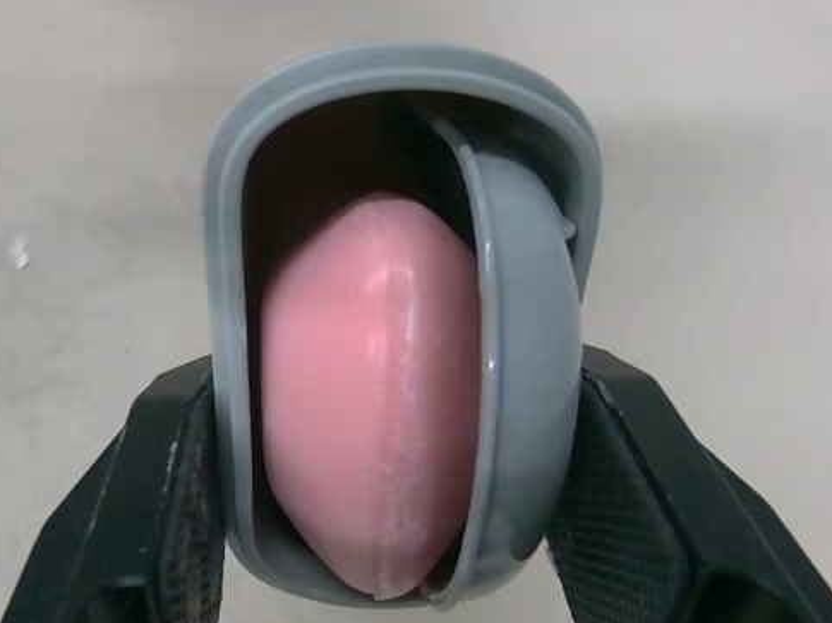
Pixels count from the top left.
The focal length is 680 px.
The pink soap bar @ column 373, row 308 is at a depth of 6.3 centimeters.
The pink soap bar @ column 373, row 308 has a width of 2.2 centimeters.
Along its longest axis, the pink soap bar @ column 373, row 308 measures 4.1 centimeters.
